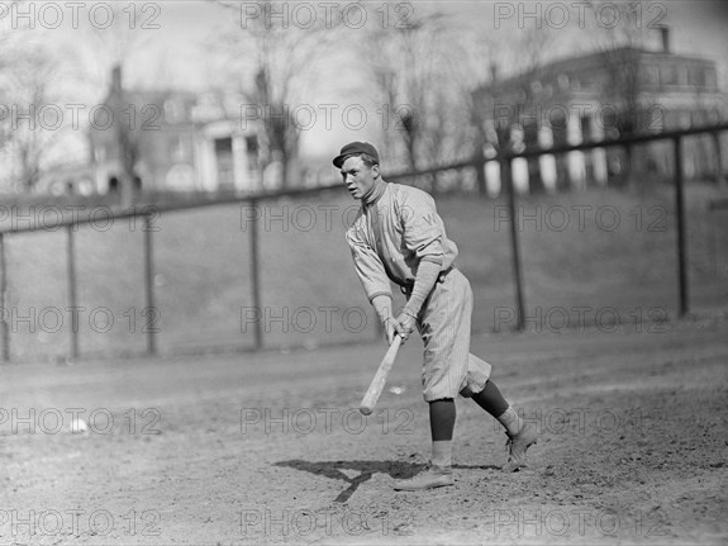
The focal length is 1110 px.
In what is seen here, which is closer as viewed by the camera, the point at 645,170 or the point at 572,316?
the point at 572,316

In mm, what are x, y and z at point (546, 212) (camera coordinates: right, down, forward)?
(5067, -1689, 30731)

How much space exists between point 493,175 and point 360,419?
110ft

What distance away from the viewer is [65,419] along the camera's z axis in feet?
32.1

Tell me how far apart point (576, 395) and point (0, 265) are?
10.3 meters

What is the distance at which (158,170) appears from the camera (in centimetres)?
6776

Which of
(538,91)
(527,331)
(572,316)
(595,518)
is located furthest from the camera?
(538,91)

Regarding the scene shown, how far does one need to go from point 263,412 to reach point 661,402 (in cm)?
332

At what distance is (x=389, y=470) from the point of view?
6.32 m

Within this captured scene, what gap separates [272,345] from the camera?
16938 mm

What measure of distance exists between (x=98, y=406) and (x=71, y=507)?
4.60 metres

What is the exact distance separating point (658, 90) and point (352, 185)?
22.3 meters

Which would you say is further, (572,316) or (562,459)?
(572,316)

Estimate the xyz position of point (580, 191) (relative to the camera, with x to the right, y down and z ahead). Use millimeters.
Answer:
(6730, -2519, 34371)

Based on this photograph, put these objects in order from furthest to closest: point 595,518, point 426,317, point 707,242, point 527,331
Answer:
1. point 707,242
2. point 527,331
3. point 426,317
4. point 595,518

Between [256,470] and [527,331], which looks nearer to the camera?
[256,470]

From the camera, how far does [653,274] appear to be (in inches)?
1085

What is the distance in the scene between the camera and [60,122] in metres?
30.2

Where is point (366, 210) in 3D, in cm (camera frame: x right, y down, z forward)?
(1, -31, 561)

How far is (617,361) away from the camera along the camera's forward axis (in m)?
10.9

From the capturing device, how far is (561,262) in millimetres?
27716

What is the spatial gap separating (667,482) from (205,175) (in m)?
61.8

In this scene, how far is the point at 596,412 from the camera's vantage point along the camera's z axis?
25.1 feet
